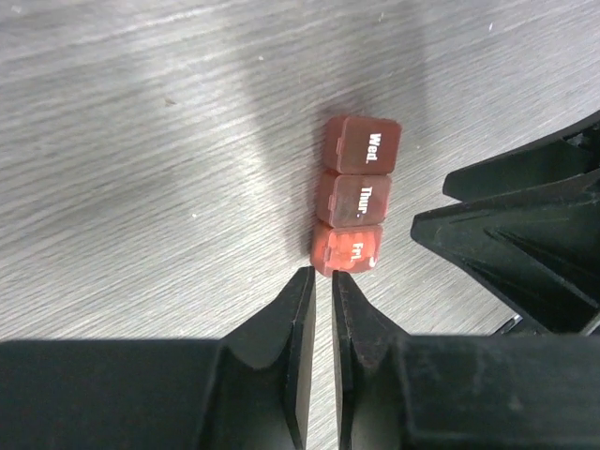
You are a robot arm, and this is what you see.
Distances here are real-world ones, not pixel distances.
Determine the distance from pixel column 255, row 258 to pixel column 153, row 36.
around 4.5 inches

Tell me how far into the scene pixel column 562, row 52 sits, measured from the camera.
around 11.9 inches

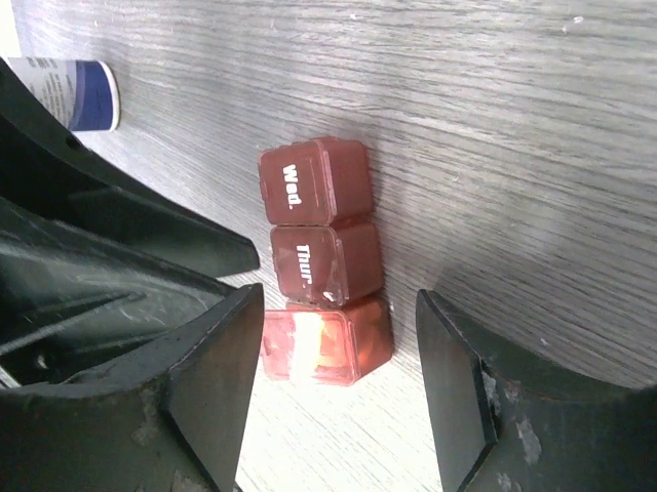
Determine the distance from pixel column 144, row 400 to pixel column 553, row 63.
around 4.4 inches

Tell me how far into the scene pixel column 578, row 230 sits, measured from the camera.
around 4.3 inches

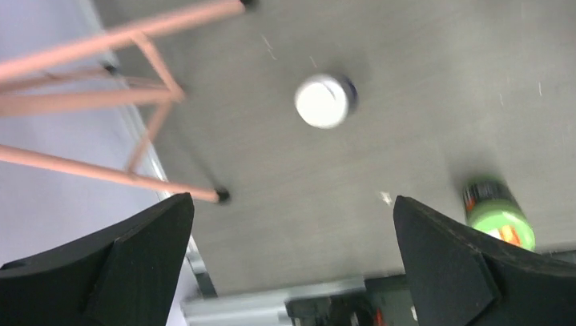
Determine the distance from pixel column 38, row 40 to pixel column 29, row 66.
around 12.4 inches

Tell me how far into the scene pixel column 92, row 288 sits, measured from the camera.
around 3.1 inches

